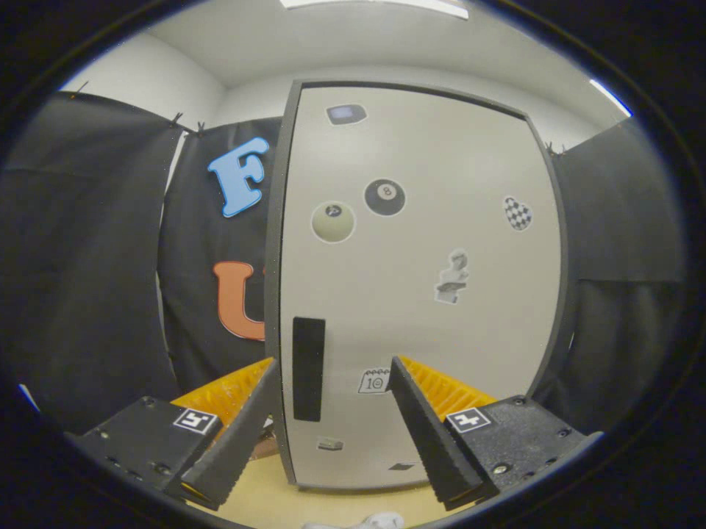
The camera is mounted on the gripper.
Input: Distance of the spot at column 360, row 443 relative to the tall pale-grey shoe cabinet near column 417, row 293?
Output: They're about 25.5 centimetres apart.
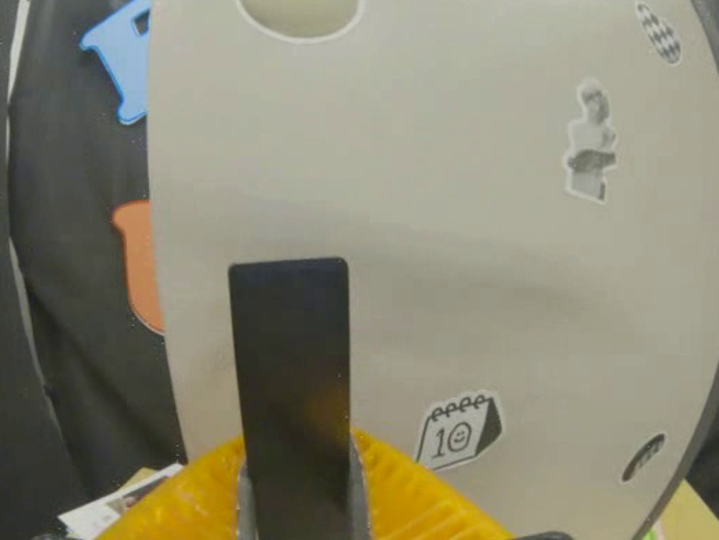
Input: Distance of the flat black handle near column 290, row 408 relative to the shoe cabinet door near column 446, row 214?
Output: They're about 11.3 centimetres apart.
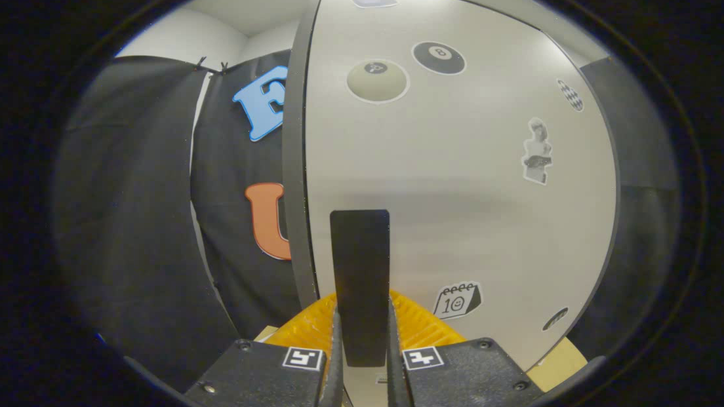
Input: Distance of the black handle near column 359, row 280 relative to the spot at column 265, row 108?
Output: They're about 95.1 centimetres apart.
